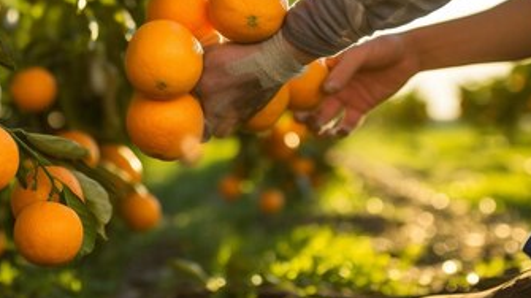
What's the depth to the orange seen at (x=248, y=5)? A rough figure will do. 1.3 metres
